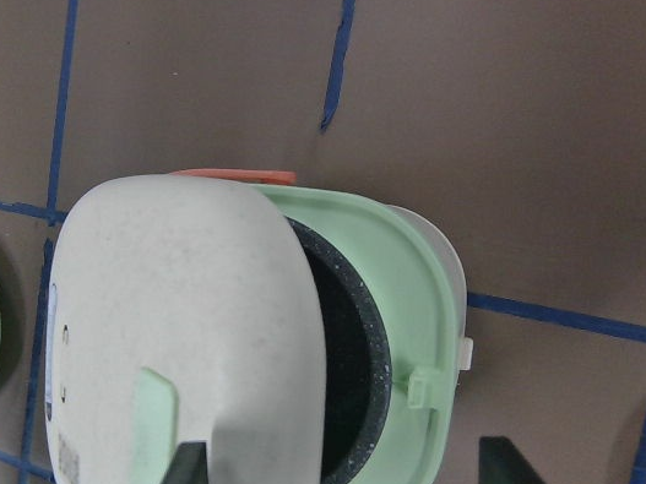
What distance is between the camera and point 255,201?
197 millimetres

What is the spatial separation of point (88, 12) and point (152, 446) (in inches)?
16.23

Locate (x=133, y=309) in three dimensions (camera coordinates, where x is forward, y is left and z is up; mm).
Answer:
(199, 68, -24)

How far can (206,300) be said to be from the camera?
178 mm

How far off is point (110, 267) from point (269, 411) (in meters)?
0.09

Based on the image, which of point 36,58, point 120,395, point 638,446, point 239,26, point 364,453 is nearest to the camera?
point 120,395

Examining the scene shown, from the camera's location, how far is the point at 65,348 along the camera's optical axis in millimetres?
233

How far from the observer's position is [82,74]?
0.48 metres

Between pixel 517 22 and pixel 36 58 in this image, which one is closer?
pixel 517 22

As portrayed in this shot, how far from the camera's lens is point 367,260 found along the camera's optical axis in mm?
238

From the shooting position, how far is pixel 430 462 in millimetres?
240

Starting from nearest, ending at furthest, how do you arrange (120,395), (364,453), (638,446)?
(120,395) < (364,453) < (638,446)

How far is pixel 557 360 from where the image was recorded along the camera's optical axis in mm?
373

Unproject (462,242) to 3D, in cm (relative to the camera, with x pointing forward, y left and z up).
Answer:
(38.8, -9.5, 0.0)

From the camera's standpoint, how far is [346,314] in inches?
9.10

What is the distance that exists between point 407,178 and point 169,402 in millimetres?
260

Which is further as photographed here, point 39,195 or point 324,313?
point 39,195

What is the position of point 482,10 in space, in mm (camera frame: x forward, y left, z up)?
(378, -105, 152)

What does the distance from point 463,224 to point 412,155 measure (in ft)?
0.20

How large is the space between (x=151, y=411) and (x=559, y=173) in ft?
0.96

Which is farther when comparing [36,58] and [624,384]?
[36,58]

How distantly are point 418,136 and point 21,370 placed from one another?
415mm

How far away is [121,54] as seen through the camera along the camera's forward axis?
1.528 feet
